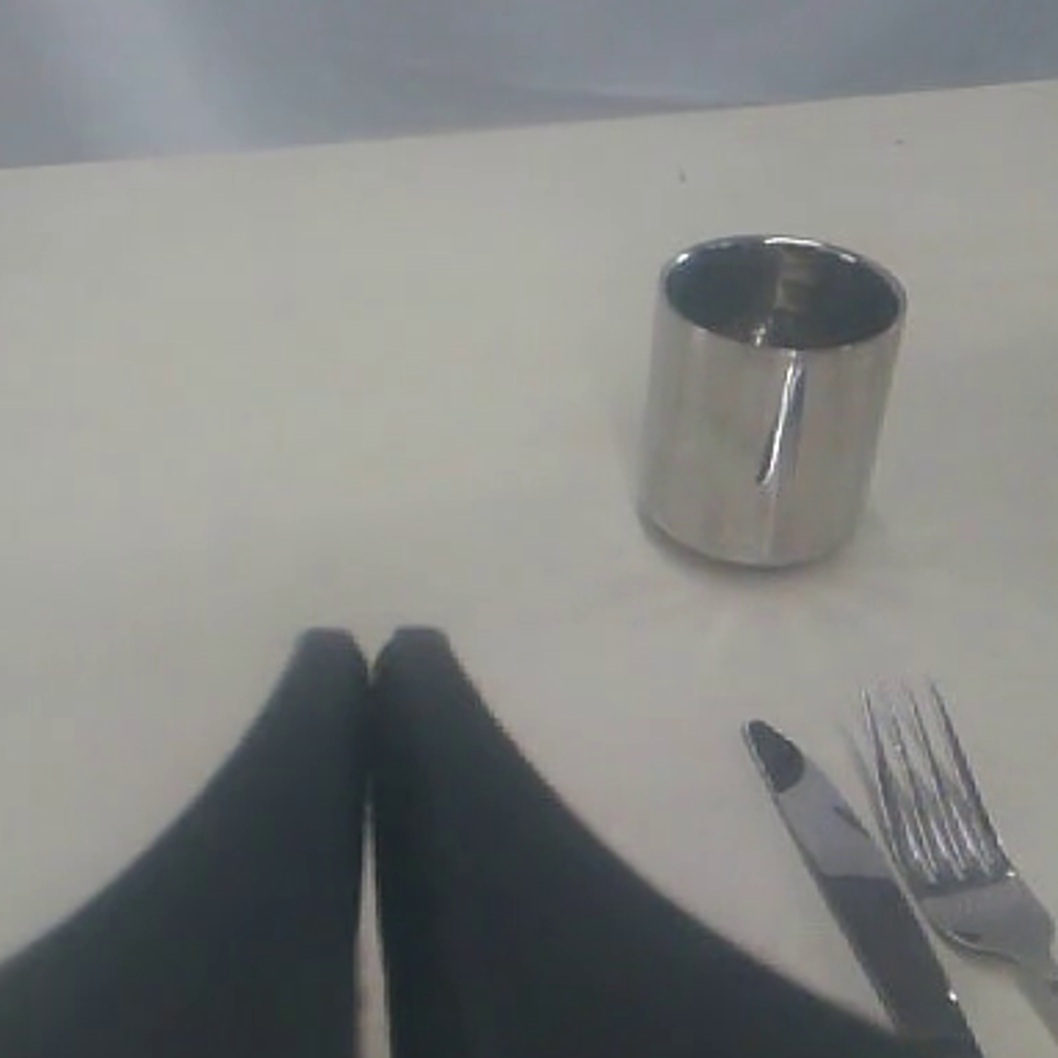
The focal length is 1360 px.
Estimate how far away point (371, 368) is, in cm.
50.7
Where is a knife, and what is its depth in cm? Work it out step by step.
Location: (846, 866)
Edges: (848, 935), (906, 903)
Apparent size = sqrt((906 - 848)**2 + (935 - 903)**2) = 66 px
Real size ~ 1.5 cm
Distance = focal length * real size / apparent size = 1360 * 1.5 / 66 = 30.9 cm
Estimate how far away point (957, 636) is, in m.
0.377
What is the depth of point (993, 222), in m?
0.586
